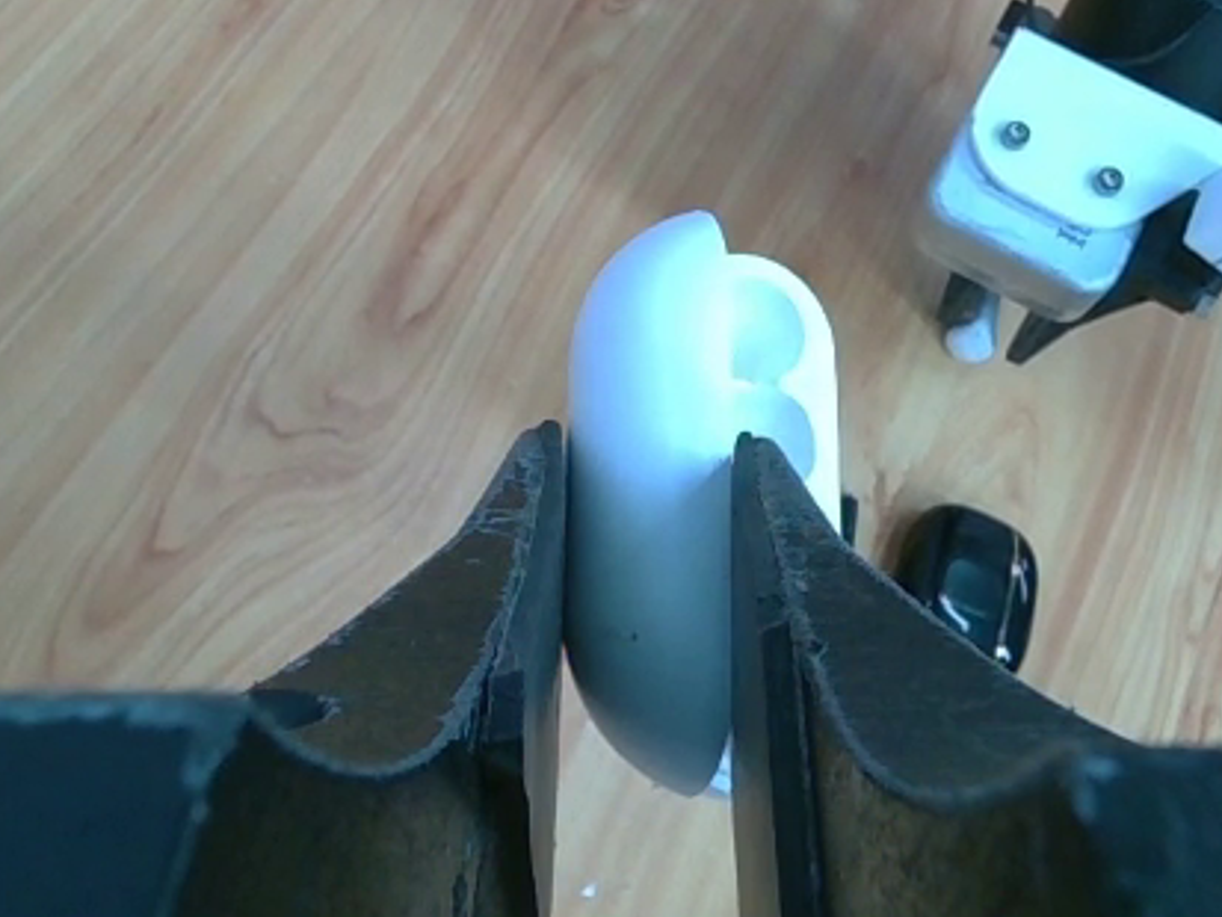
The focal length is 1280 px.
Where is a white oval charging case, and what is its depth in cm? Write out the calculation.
Location: (702, 359)
Opposite edges: (699, 791), (707, 214)
Span in the image = sqrt((707 - 699)^2 + (791 - 214)^2) = 577 px
Physical span: about 6.2 cm
Distance = focal length * physical span / span in the image = 1280 * 6.2 / 577 = 13.8 cm
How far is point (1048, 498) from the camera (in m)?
0.429
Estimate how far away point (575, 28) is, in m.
0.397
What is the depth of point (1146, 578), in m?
0.439
